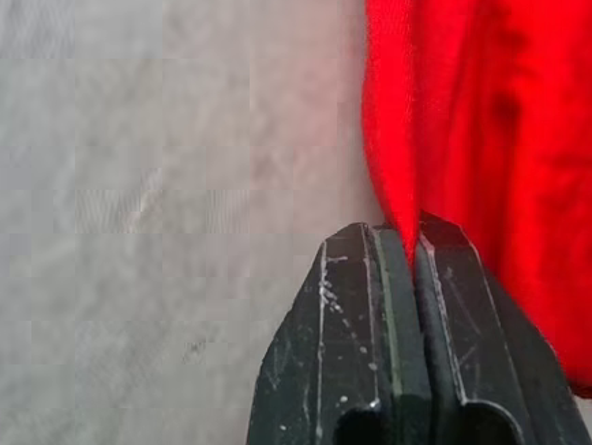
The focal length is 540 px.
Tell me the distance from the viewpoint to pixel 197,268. About 91 mm from the camera.
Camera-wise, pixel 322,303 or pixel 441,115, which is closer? Going with pixel 322,303.
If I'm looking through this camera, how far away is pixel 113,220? Approximately 83 mm.
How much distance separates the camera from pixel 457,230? That's 80 mm.
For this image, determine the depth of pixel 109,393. Roughly 82 mm from the viewpoint.
